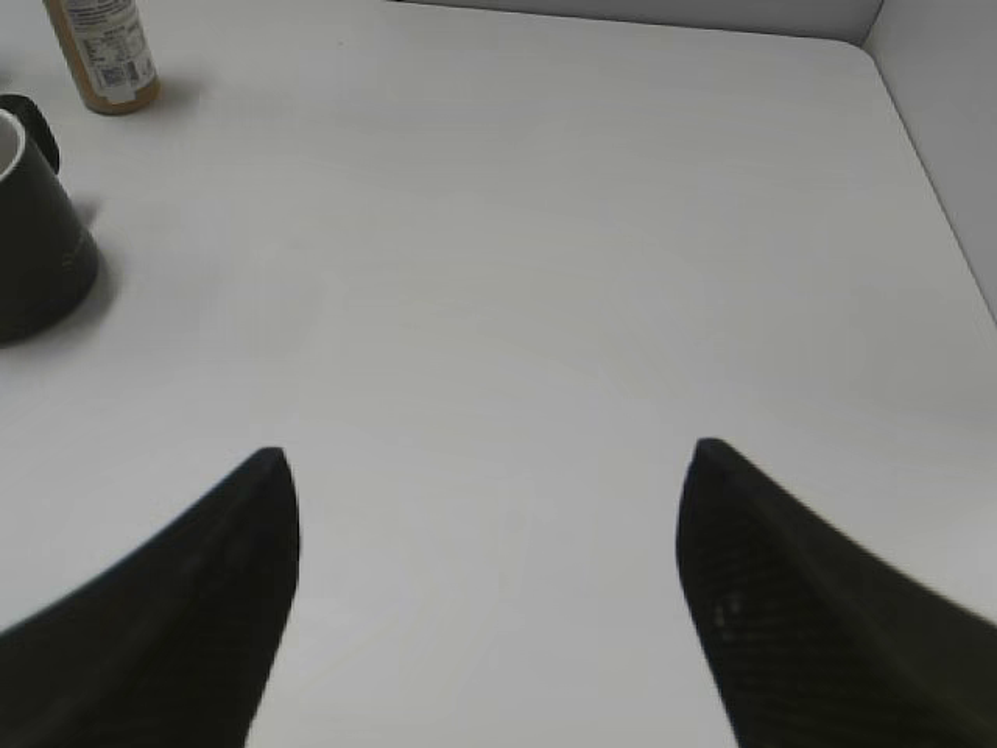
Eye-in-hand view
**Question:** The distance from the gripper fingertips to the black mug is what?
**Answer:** about 13.4 inches

